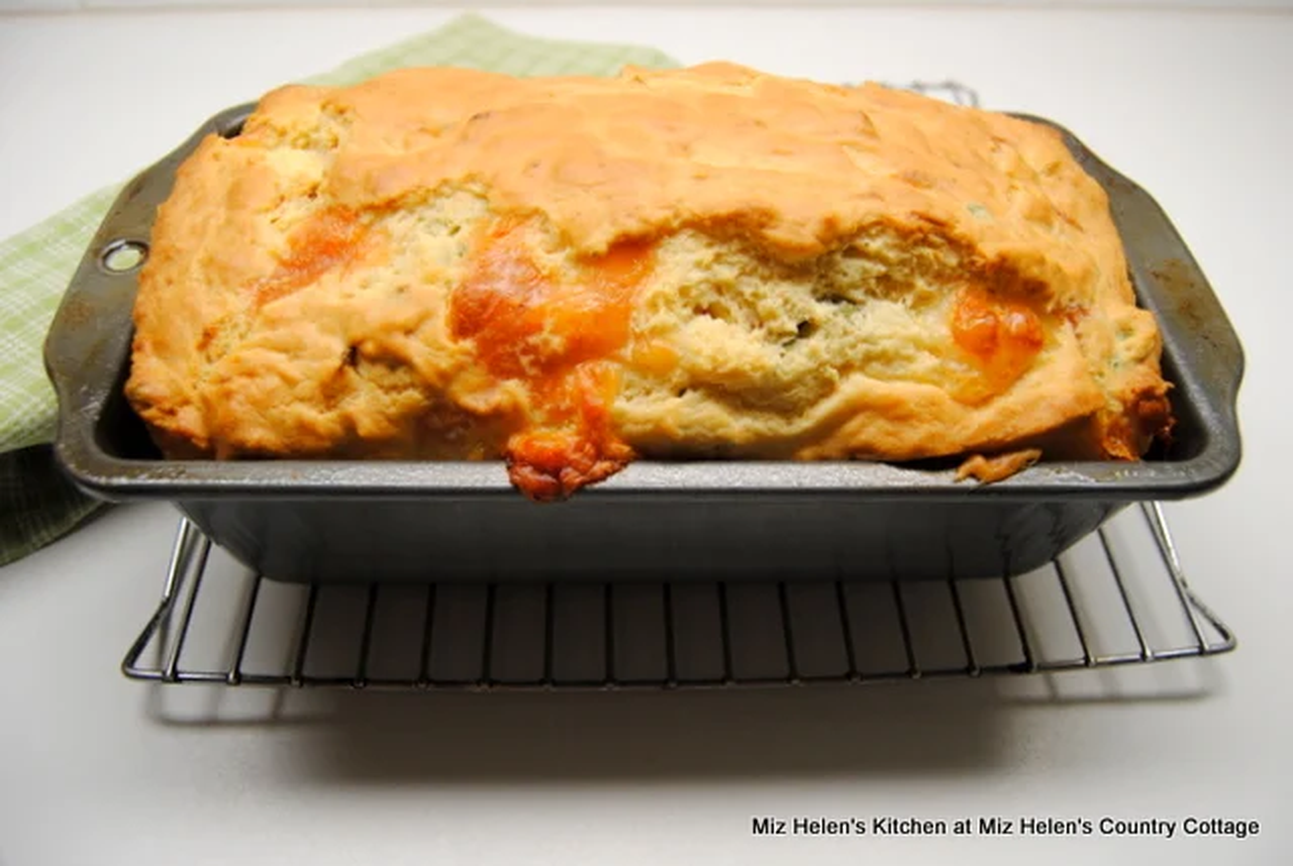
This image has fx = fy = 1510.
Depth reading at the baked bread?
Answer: It's about 33.1 cm away.
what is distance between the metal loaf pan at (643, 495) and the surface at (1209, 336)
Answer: Approximately 13.8 cm.
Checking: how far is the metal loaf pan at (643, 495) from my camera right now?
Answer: The metal loaf pan at (643, 495) sits about 31.4 cm away.
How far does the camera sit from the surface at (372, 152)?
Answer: About 35.4 cm from the camera.
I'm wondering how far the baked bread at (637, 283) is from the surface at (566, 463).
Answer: They're about 4.4 cm apart.
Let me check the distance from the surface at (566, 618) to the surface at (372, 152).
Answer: I'd say 12.4 cm.
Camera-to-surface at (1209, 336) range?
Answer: The camera is 34.5 cm from the surface at (1209, 336).
